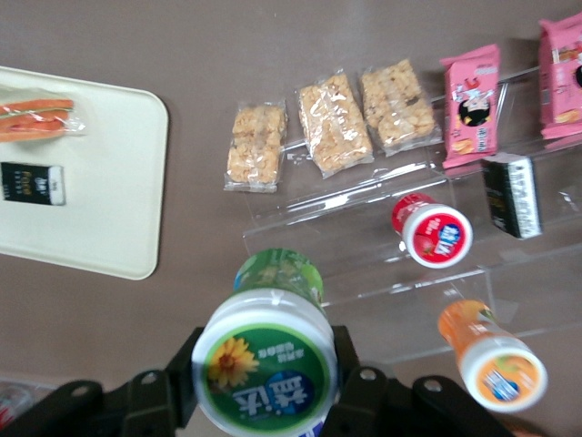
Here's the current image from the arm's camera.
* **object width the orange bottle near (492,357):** 5.2 cm.
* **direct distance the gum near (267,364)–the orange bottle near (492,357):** 21.0 cm.
